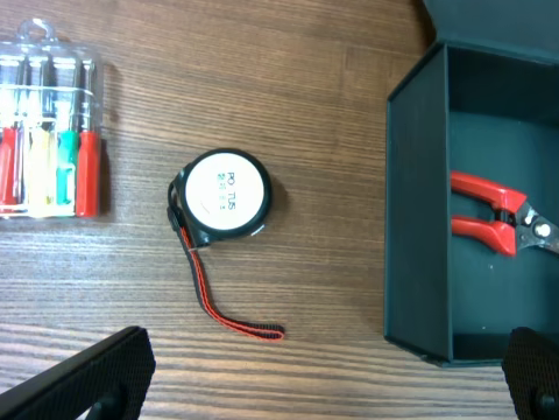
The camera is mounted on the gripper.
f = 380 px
**Suppose you drive the end effector forward by 200 millimeters. Would you still come up short of the round tape measure at 225,194? Yes or no?**
No.

**Is the box at 417,210 located at the right of the gripper, in this picture? Yes or no?**
Yes.

**left or right of the gripper, the round tape measure at 225,194?**
Left.

**How far is the box at 417,210 beyond where the jaws currently end, along the gripper axis? (in millimeters)**
~140 millimeters.

